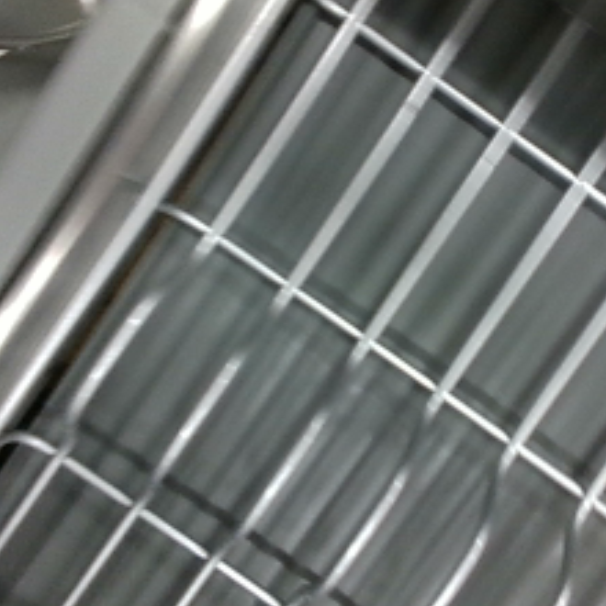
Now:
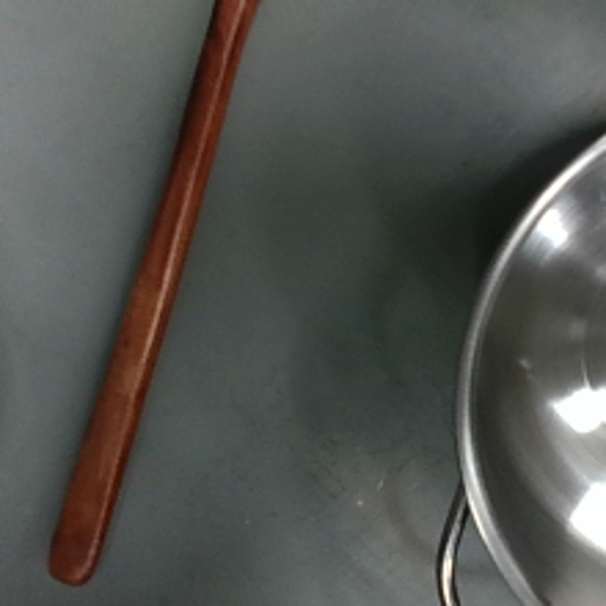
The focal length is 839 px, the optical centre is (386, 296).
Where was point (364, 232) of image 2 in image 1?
out of view
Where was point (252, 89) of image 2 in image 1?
out of view
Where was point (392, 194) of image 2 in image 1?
out of view
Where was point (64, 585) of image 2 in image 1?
out of view
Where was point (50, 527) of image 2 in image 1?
out of view
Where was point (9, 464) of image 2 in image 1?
out of view
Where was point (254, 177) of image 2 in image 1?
out of view
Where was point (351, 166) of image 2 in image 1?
out of view
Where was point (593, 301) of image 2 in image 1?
out of view
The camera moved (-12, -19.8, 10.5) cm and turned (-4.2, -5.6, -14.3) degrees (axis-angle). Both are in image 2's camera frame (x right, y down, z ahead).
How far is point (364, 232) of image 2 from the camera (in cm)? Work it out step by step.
In image 1: out of view, so can't triangulate
Depth ≈ 20.8 cm
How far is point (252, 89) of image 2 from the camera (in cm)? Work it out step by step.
In image 1: out of view, so can't triangulate
Depth ≈ 20.7 cm
